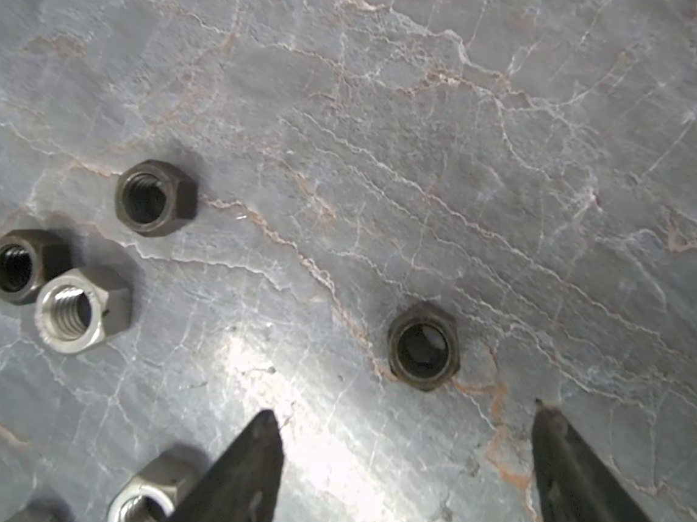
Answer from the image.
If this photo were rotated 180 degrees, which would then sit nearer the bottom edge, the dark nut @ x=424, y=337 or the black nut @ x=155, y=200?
The black nut.
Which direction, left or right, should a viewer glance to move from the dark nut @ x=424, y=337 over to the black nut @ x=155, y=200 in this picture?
Left.
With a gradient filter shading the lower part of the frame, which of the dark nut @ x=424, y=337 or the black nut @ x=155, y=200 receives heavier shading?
The dark nut.
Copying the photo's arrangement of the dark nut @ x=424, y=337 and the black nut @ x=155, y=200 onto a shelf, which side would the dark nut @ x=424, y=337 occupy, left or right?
Right.
